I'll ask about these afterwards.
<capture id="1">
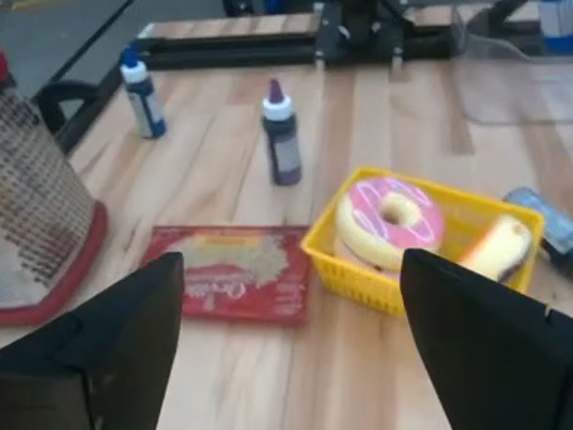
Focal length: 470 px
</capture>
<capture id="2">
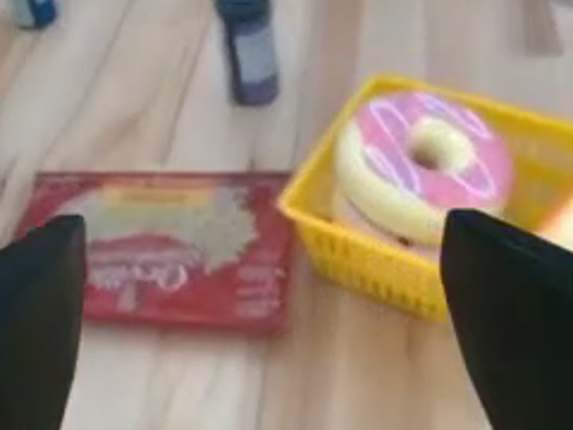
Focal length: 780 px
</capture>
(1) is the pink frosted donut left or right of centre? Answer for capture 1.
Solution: Right.
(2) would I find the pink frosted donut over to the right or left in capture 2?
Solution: Right.
